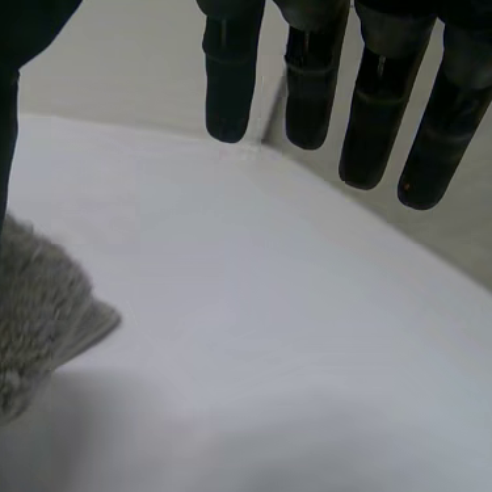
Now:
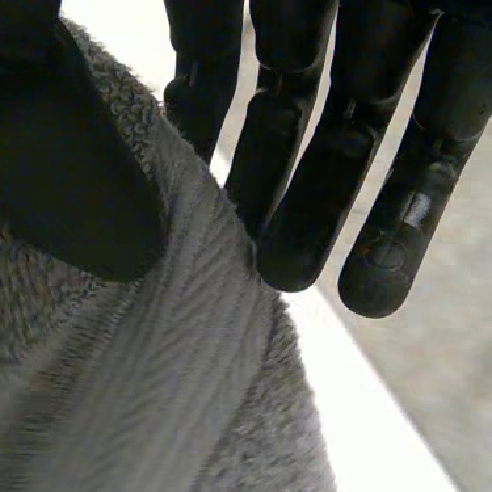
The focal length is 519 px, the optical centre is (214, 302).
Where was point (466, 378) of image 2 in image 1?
out of view
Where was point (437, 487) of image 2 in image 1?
out of view
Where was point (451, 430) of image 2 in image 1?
out of view
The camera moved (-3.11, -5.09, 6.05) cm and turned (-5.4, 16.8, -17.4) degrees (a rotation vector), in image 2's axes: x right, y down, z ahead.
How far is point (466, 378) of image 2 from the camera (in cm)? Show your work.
Same point in image 1: out of view, so can't triangulate
Estimated depth: about 54.1 cm
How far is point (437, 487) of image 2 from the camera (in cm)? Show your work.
Same point in image 1: out of view, so can't triangulate
Estimated depth: about 50.3 cm
